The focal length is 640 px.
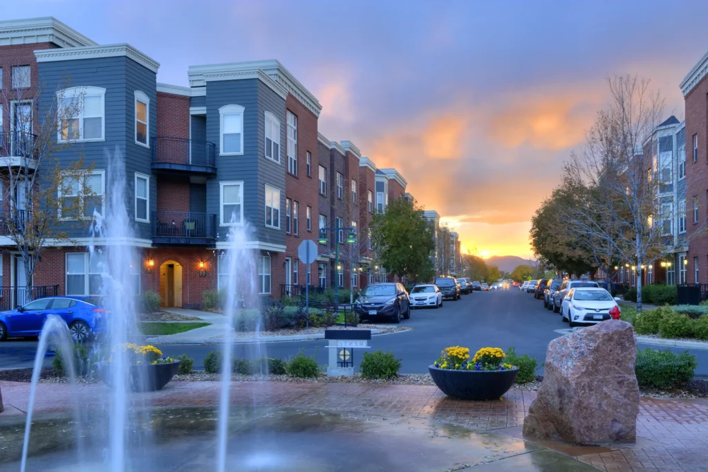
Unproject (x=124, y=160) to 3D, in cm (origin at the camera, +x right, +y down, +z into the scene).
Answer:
(-961, -314, 2675)

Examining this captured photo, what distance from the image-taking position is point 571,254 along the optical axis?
41031mm

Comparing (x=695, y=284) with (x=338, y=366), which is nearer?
(x=338, y=366)

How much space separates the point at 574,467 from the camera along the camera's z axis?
6.11m

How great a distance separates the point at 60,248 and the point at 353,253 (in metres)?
19.4

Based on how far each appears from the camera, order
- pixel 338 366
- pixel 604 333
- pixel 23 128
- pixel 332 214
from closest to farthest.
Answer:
1. pixel 604 333
2. pixel 338 366
3. pixel 23 128
4. pixel 332 214

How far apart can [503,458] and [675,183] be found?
3413 cm

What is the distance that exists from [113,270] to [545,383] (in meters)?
20.2

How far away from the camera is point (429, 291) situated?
129 ft

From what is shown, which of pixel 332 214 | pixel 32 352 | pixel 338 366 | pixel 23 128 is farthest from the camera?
pixel 332 214

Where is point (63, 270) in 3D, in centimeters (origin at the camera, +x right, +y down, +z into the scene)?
(-1236, 148, 2712)

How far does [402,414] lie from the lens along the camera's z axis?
8.59 metres

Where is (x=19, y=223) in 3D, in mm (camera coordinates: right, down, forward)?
(-11581, -442, 22062)

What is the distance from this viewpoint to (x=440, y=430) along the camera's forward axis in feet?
25.2

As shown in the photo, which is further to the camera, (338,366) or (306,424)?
(338,366)

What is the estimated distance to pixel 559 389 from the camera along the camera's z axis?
7020mm

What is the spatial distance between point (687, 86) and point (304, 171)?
21.7m

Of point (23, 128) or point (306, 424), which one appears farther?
point (23, 128)

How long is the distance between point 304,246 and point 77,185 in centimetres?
1007

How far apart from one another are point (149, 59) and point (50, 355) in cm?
1634

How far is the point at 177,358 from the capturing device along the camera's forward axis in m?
12.5

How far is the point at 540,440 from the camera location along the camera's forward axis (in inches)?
280

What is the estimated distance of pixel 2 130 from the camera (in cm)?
2620
